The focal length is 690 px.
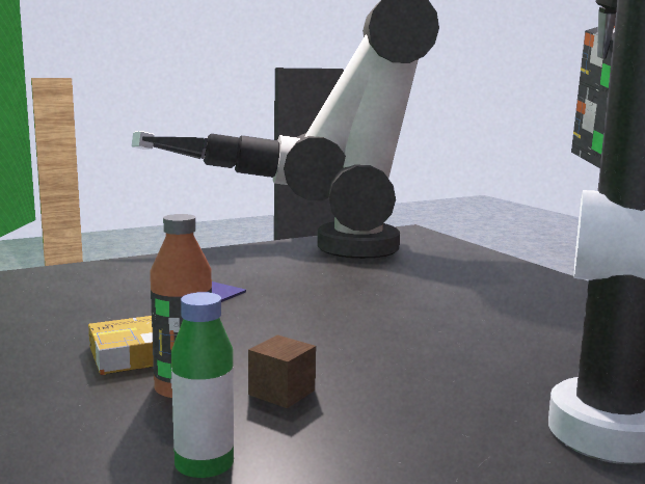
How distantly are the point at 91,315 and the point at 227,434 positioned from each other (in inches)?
15.64

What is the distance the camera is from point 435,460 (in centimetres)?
56.0

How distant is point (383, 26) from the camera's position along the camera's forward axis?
1.066 m

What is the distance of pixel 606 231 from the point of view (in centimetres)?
53.6

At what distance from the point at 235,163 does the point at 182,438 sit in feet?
2.351

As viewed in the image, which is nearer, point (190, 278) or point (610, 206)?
point (610, 206)

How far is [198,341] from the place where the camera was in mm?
505

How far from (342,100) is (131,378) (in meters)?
0.627

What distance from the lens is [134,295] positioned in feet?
3.071

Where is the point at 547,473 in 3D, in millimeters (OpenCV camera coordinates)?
(175, 180, 548)

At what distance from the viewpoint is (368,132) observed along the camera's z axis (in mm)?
1125

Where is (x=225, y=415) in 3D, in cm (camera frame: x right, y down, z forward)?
(-7.4, 13.2, 52.5)

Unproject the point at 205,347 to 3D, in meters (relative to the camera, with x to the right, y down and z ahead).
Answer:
(-0.087, 0.077, 0.505)

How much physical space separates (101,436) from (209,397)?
5.21 inches

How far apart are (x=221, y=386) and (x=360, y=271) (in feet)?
1.891

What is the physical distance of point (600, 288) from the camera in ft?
1.837

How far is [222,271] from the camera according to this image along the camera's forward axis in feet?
3.463

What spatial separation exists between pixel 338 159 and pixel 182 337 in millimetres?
695

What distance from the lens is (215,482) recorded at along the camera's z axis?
0.521 m
